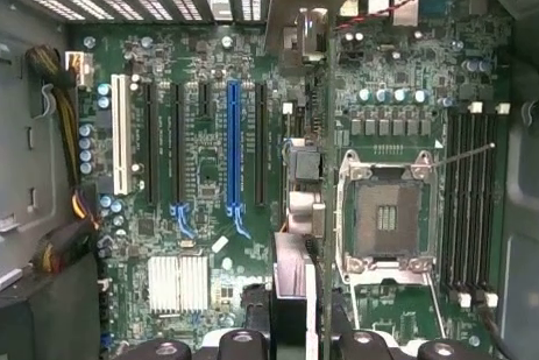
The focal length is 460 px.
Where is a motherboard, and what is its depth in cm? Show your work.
Pixel: (204, 139)
Opposite edges: (82, 177), (504, 171)
Span in pixels = sqrt((504 - 82)**2 + (177 - 171)**2) = 422 px
Actual span ~ 31.9 cm
Depth = focal length * actual span / span in pixels = 460 * 31.9 / 422 = 34.8 cm
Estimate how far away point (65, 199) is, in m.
0.332
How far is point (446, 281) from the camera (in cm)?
35.1
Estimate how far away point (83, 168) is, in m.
0.334
